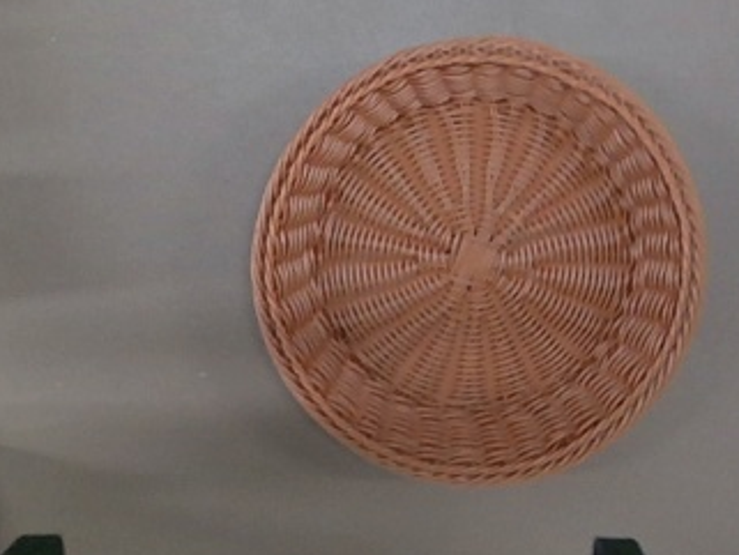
Measured from the camera, the basket at pixel (x=475, y=261) is 0.62 m away.
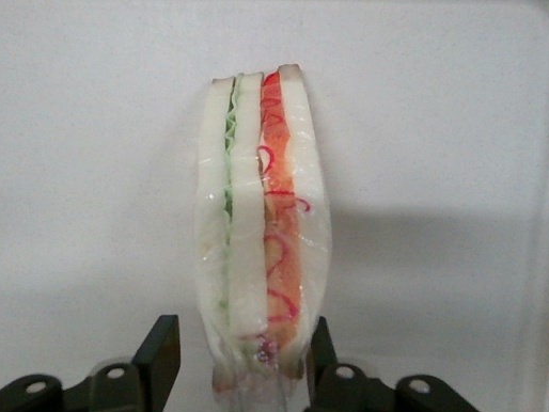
Measured from the camera, point (x=105, y=401) is 0.10 m away.
